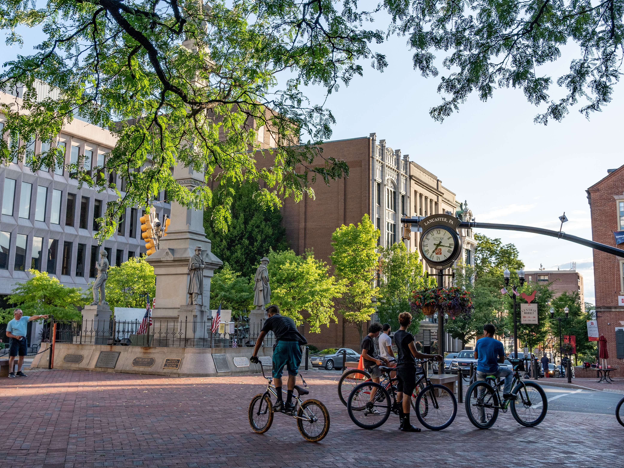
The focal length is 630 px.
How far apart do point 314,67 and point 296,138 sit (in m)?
1.72

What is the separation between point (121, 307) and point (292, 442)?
78.0 feet

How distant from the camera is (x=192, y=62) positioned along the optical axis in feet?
38.3

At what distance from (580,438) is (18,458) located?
26.9 feet

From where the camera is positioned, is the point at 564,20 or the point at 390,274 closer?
the point at 564,20

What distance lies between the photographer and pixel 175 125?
1303 cm

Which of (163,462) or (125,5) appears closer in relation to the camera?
(163,462)

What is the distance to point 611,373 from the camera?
38563mm

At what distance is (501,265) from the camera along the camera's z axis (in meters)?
62.0

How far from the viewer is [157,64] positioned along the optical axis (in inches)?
395

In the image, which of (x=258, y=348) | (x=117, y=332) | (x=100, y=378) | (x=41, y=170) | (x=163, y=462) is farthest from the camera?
(x=41, y=170)

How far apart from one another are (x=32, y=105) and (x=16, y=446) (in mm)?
5750

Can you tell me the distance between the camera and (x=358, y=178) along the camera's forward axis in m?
57.5

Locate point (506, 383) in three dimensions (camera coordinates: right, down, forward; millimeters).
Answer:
(3517, 2706, 11621)

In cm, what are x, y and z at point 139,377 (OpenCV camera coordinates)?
(-519, 431, 1908)

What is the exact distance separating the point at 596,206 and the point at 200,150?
34998 mm

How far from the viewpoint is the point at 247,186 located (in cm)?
1329

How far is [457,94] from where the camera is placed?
10953mm

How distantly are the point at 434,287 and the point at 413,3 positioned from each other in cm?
741

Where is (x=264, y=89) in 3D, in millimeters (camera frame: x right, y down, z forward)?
(-921, -2800, 12132)

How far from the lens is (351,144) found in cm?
5820

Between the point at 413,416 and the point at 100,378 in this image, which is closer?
the point at 413,416

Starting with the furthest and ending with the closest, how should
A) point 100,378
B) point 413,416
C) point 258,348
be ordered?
point 100,378, point 413,416, point 258,348
